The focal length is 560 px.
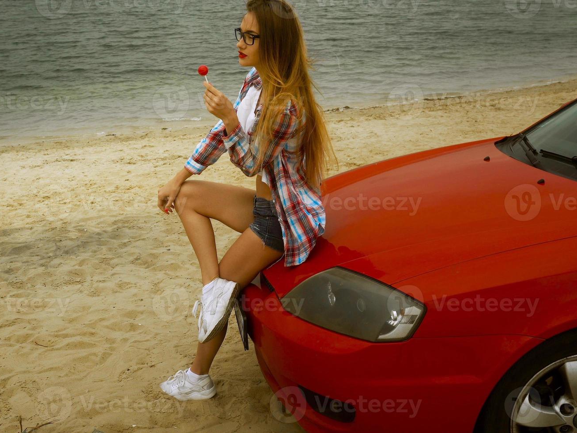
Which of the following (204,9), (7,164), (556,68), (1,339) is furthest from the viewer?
(204,9)

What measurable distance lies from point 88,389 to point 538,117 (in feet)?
28.7

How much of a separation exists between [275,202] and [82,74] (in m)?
17.2

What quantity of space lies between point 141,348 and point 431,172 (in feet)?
6.64

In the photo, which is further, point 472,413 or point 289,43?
point 289,43

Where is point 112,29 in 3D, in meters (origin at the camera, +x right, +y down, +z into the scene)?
(-8.45, -8.95, 26.72)

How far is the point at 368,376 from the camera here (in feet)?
6.74

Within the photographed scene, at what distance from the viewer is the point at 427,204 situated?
2.64m

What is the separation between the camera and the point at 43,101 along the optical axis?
14947 mm

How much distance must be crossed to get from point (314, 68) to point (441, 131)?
646 centimetres

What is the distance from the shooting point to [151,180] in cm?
696

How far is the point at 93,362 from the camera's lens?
3.33 meters

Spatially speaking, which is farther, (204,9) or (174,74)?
(204,9)

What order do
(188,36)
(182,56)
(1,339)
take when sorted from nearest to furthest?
(1,339) < (182,56) < (188,36)

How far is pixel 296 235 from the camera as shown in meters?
2.56

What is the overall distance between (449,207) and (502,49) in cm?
2024

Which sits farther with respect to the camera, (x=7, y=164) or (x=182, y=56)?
(x=182, y=56)

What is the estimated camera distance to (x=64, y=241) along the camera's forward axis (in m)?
5.09

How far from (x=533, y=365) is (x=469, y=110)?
29.6ft

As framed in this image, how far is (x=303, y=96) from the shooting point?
2624 millimetres

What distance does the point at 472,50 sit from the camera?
20.4 m

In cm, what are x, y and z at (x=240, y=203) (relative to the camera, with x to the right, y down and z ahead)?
(-25, -7, 293)

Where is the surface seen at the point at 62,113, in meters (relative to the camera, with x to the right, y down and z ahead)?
(-5.50, -2.51, 13.49)
